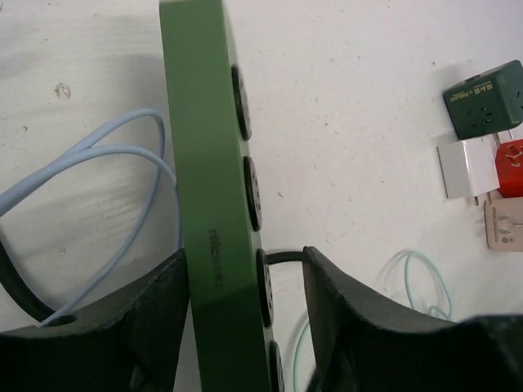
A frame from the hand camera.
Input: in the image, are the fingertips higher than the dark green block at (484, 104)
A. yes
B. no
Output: B
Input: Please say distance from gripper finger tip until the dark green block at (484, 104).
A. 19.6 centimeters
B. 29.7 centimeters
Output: B
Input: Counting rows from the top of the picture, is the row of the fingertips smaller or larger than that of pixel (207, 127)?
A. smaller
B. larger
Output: B
